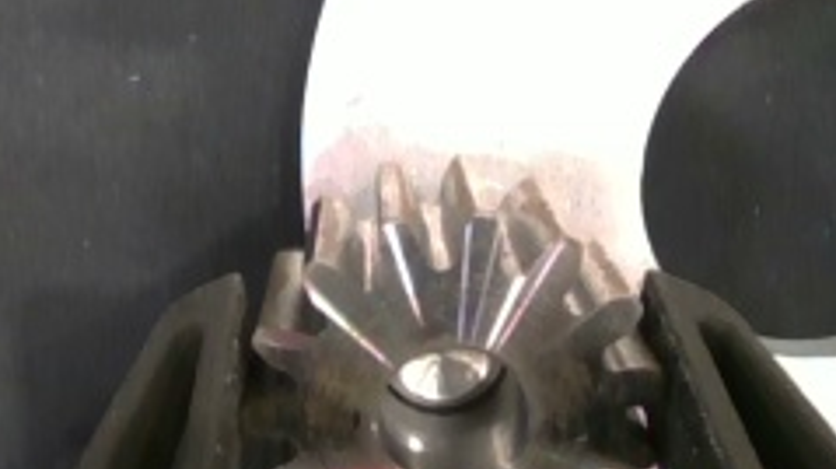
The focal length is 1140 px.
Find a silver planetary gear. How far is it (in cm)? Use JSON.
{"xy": [445, 327], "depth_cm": 10.8}
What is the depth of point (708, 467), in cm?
9.5
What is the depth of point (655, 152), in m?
0.150
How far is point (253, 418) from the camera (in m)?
0.114
